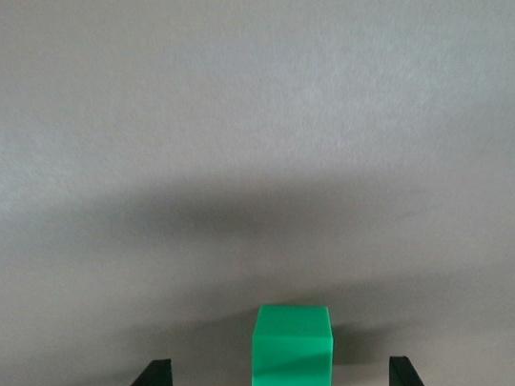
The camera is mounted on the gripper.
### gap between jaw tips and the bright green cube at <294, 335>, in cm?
2.3 centimeters, roughly.

